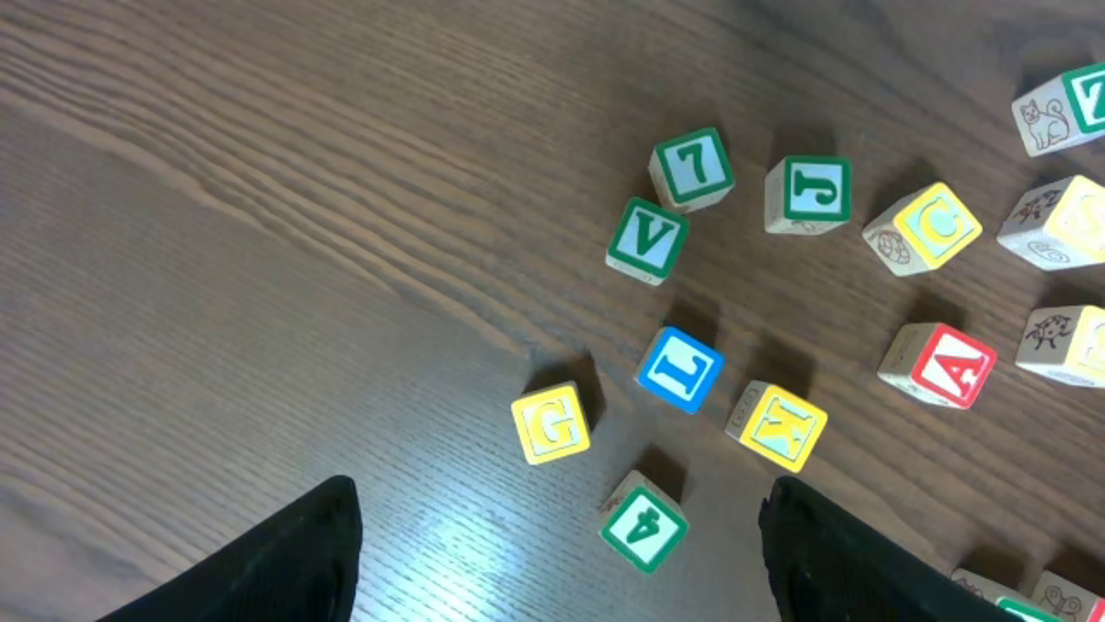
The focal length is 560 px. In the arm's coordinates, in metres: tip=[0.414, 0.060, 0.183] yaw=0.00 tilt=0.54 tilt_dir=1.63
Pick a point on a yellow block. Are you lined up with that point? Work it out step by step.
Yellow block: at (549, 422)
Where the gripper would land: (566, 416)
Error right in the image: about -0.008 m
Error up in the image: about -0.003 m
Image right, in the arm's axes = (cos(yaw), sin(yaw)) = (cos(0.00), sin(0.00)) = (1.000, 0.000)
Image up, in the arm's axes = (-sin(yaw), cos(yaw)) = (0.000, 1.000)
Move = error right * image right + error up * image up = -0.008 * (1.000, 0.000) + (-0.003) * (0.000, 1.000) = (-0.008, -0.003) m
Goal = tip + move = (0.414, 0.060) + (-0.008, -0.003) = (0.406, 0.057) m
Length of the move = sqrt((-0.008)^2 + (-0.003)^2) = 0.009 m
Lined up (within 0.02 m)? 0.009 < 0.02, so yes
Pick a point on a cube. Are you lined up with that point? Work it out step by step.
Cube: at (688, 165)
Where the gripper would land: (566, 416)
Error right in the image: about 0.055 m
Error up in the image: about 0.115 m
Image right, in the arm's axes = (cos(yaw), sin(yaw)) = (cos(0.00), sin(0.00)) = (1.000, 0.000)
Image up, in the arm's axes = (-sin(yaw), cos(yaw)) = (0.000, 1.000)
Move = error right * image right + error up * image up = 0.055 * (1.000, 0.000) + 0.115 * (0.000, 1.000) = (0.055, 0.115) m
Goal = tip + move = (0.414, 0.060) + (0.055, 0.115) = (0.469, 0.175) m
Length of the move = sqrt(0.055^2 + 0.115^2) = 0.127 m
Lined up (within 0.02 m)? 0.127 >= 0.02, so no
